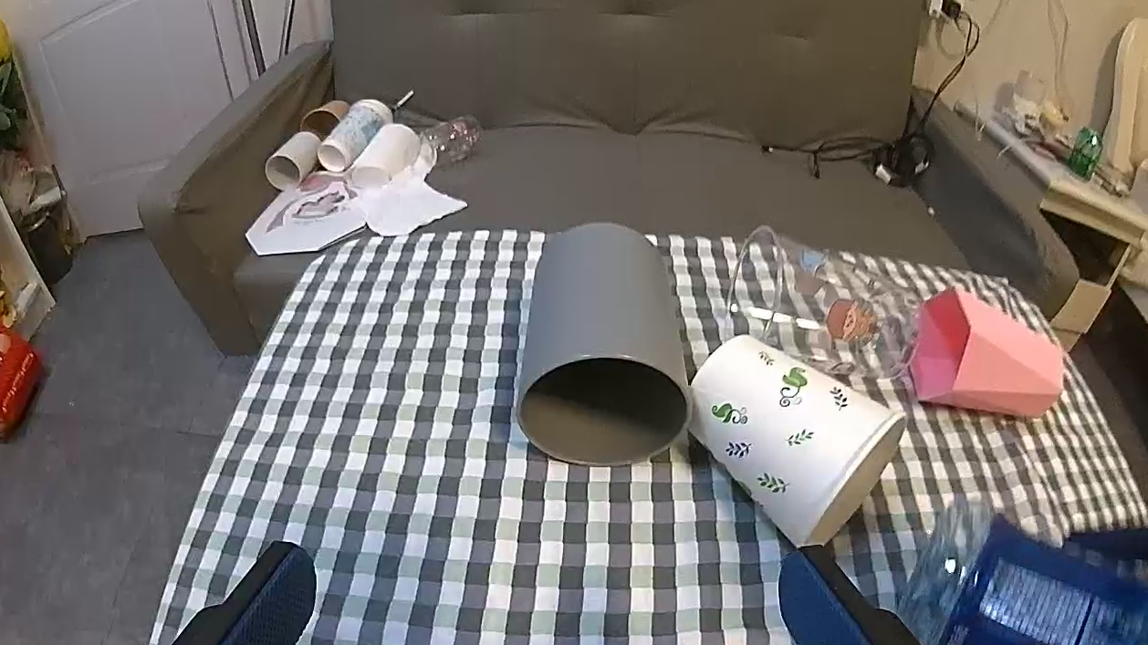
Q: Sharing only one half of the picture, right or left, which half would mostly leave out the white paper cup located at (808, 445)?
A) right B) left
A: B
Q: If the white paper cup located at (808, 445) and the grey cup located at (596, 309) swapped places, on which side of the white paper cup located at (808, 445) would the grey cup located at (596, 309) then be in the image, right or left?
A) right B) left
A: A
